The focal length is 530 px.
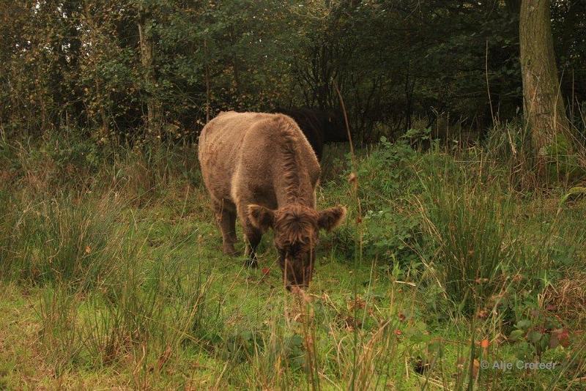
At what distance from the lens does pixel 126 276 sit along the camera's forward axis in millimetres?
3730

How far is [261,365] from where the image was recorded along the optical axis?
270cm

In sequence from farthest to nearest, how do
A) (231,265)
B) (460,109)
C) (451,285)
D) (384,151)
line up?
(460,109) > (384,151) > (231,265) > (451,285)

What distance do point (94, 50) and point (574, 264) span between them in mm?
8518

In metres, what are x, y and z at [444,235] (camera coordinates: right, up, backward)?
(1.17, -0.31, -4.07)

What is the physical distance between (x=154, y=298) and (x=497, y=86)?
9.75 metres

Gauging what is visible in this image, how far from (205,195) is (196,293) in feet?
15.8

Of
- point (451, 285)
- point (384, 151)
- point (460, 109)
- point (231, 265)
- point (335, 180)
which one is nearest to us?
point (451, 285)

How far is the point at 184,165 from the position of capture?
9281 mm

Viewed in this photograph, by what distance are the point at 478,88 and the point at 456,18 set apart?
1620 millimetres

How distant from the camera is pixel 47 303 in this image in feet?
11.5

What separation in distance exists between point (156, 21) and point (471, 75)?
21.4 feet

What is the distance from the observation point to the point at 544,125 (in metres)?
7.20

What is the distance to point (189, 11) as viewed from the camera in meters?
8.61

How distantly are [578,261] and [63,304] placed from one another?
3.93 m

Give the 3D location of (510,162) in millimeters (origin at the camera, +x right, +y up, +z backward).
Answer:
(2360, 354, -5727)

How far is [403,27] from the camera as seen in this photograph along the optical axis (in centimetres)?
1171

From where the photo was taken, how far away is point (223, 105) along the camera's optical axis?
32.8 ft

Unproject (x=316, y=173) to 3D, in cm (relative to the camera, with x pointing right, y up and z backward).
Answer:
(27, 25, -592)

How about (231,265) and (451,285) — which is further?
(231,265)

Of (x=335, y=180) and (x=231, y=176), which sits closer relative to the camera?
(x=231, y=176)

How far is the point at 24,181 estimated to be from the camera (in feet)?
20.9

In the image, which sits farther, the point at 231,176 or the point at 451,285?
the point at 231,176
